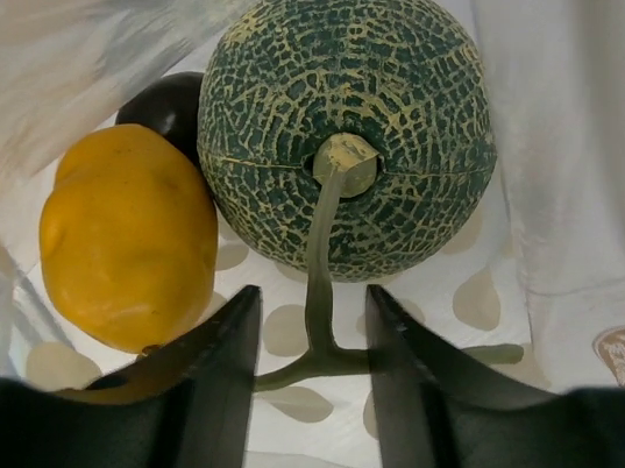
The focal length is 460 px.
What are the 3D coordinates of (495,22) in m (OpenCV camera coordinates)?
(0.093, -0.107, 0.227)

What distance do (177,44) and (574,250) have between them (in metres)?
0.245

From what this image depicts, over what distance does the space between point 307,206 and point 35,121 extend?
0.760ft

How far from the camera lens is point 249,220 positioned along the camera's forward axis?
160mm

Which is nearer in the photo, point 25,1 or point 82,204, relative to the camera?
point 82,204

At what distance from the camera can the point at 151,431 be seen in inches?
2.05

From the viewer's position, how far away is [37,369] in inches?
12.00

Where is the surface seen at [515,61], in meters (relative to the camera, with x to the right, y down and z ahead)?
(0.103, -0.088, 0.227)

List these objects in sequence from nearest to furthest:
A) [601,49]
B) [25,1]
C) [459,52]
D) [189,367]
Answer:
[189,367]
[459,52]
[601,49]
[25,1]

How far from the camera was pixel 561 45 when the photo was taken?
0.730ft

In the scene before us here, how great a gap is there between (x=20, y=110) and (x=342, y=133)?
0.250 metres

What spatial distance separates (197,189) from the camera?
17.5cm

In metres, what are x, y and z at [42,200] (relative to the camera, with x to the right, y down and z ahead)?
(-0.172, -0.021, 0.292)

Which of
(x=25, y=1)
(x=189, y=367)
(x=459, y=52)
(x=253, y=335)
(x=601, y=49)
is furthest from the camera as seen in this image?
(x=25, y=1)

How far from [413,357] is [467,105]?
0.313 ft

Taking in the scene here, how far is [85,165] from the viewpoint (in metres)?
0.169

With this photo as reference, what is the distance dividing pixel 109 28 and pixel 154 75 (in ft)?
0.131

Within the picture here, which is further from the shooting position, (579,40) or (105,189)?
(579,40)

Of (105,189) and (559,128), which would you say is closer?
(105,189)

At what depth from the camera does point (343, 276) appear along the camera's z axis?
0.549 ft

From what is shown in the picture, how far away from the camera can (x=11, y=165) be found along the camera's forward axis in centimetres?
29.5

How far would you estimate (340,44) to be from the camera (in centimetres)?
13.7

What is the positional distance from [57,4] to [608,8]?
30.6cm
